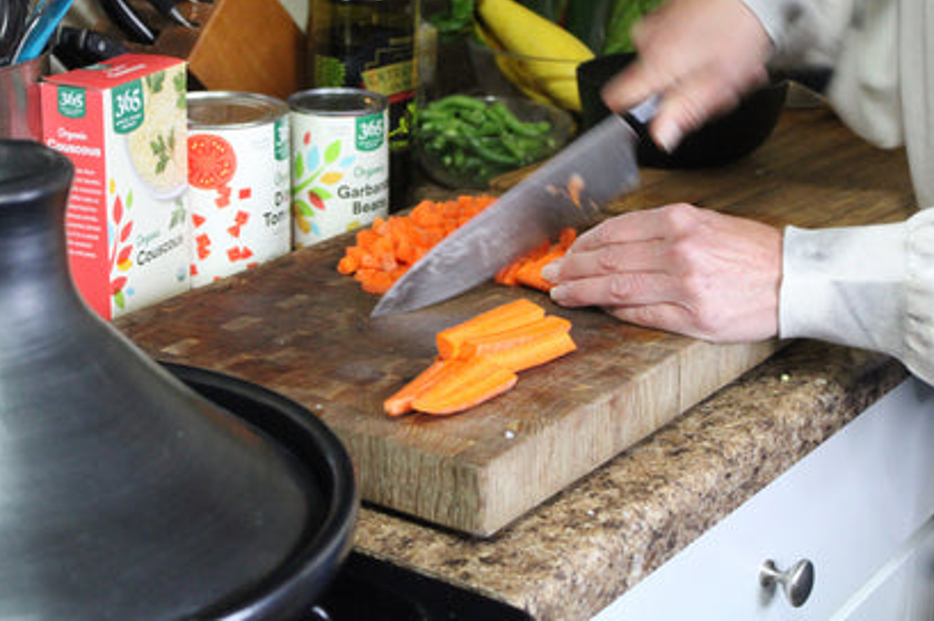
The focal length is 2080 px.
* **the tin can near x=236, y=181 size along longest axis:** 0.1 m
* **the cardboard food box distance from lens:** 1.2 m
